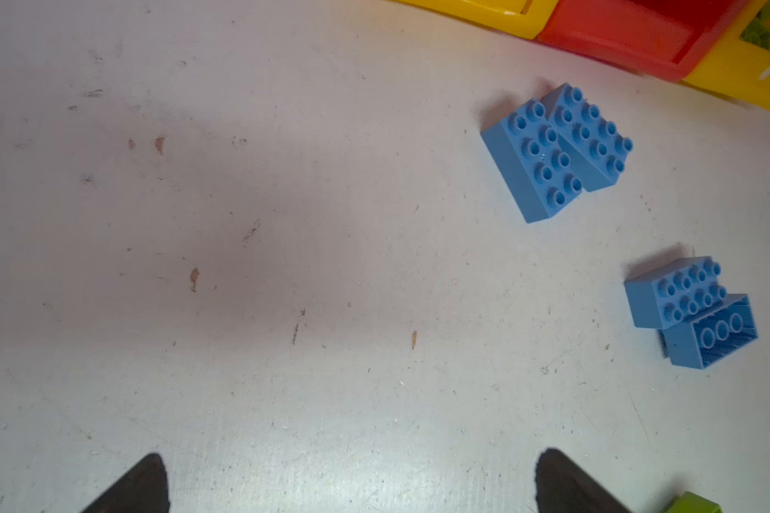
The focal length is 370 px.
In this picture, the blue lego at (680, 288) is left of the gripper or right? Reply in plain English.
With the gripper as reference, the blue lego at (680, 288) sits to the right.
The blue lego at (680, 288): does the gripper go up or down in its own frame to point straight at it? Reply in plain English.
To aim directly at the blue lego at (680, 288), the end effector must shift, in its own frame, down.
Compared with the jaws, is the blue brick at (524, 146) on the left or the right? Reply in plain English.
In the photo, the blue brick at (524, 146) is found to the right of the gripper.
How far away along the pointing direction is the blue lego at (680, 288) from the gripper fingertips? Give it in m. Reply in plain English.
Only counting the approach direction, the blue lego at (680, 288) is forward of the fingertip plane by 0.152 m.
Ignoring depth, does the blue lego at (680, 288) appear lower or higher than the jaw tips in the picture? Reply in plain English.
The blue lego at (680, 288) is higher in the picture.
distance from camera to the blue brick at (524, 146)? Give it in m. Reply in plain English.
Seen from the camera, the blue brick at (524, 146) lies at a depth of 0.218 m.
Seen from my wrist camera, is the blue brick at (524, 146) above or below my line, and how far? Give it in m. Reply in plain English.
The up/down move of the end effector in its own frame that lines it up with the blue brick at (524, 146) is 0.050 m up.
